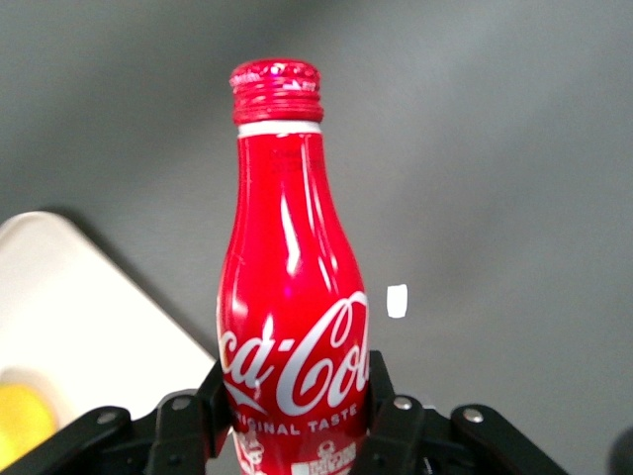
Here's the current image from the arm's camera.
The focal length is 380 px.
From the camera's point of view, is point column 276, row 207 or point column 604, row 451 farther away?
Point column 604, row 451
Find the depth of the bottle at column 293, row 296.
10.2 cm
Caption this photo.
A Coca-Cola bottle sits between black gripper fingers above a gray surface.
Please determine how far apart the bottle at column 293, row 296 and point column 276, row 207 are.
2.5 cm
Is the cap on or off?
The cap is on the bottle.
Checking: how far is point column 390, row 91 from my camera right now?
33.5 cm
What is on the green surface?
The surface is gray, not green; a bottle, a pale tray-like object and a small white piece are on it.
